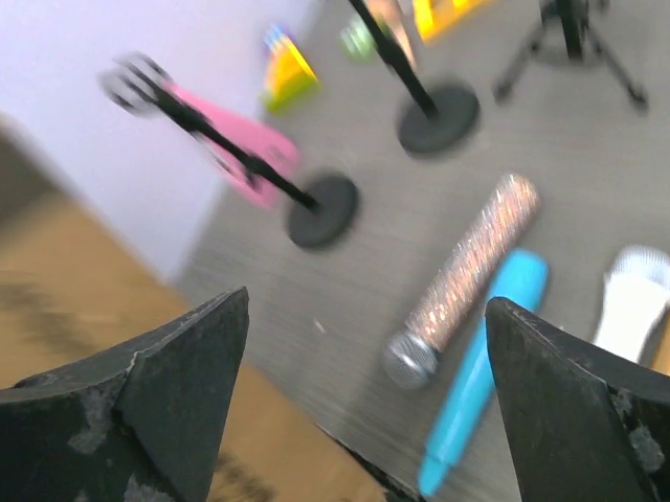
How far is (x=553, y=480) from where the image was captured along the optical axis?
90 millimetres

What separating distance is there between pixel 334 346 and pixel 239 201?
0.324 metres

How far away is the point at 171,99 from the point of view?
43.8 centimetres

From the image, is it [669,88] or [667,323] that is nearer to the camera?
[667,323]

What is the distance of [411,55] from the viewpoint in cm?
63.2

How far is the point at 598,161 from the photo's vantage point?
0.429 m

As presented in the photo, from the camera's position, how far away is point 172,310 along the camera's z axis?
0.668 ft

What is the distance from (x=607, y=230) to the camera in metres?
0.402

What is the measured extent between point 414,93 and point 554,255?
241 mm

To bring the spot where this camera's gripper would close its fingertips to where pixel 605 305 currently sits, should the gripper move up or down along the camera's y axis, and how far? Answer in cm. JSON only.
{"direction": "down", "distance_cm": 2.8}

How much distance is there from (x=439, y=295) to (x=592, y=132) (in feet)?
0.759

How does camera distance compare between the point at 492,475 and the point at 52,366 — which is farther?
the point at 492,475

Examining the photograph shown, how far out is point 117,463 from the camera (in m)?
0.079

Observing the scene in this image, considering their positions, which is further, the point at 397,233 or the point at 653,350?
the point at 397,233

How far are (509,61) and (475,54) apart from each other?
0.167ft

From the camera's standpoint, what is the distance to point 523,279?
1.311ft

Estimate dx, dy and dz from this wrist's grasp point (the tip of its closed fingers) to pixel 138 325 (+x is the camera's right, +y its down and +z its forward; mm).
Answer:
(-90, 13, 44)

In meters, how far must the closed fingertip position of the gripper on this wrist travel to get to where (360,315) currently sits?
0.386

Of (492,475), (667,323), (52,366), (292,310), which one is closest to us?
(52,366)

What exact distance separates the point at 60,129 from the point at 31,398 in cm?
71.7

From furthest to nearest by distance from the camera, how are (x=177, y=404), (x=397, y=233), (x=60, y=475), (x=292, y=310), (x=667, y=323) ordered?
(x=292, y=310), (x=397, y=233), (x=667, y=323), (x=177, y=404), (x=60, y=475)

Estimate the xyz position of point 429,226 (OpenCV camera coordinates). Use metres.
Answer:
(0.111, -0.029, 0.518)

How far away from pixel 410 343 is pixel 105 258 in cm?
33.1

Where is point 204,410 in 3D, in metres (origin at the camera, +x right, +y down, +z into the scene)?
(-0.033, 0.040, 0.117)

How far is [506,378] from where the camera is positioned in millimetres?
122

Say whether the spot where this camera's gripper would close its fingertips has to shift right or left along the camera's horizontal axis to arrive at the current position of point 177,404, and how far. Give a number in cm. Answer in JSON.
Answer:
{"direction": "left", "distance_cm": 4.4}

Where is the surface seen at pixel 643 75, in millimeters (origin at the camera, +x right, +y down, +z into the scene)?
(315, -180, 434)
